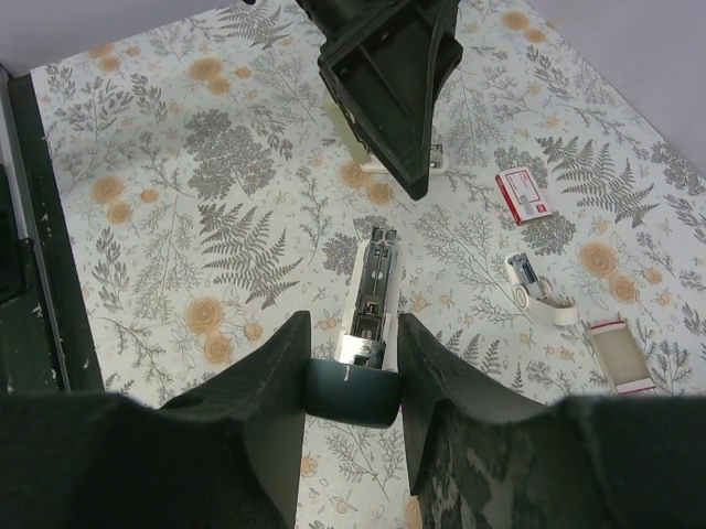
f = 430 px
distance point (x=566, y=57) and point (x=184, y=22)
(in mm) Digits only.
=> 558
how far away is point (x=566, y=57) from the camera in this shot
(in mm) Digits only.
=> 593
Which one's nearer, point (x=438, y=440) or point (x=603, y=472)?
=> point (x=603, y=472)
